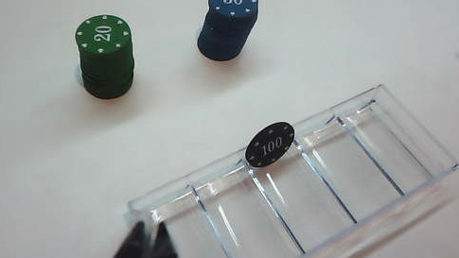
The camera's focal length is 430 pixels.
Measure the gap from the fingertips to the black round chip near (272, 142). The gap is 20.0 centimeters.
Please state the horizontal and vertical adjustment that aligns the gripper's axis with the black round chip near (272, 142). It's 6.2 centimeters right and 10.1 centimeters down.
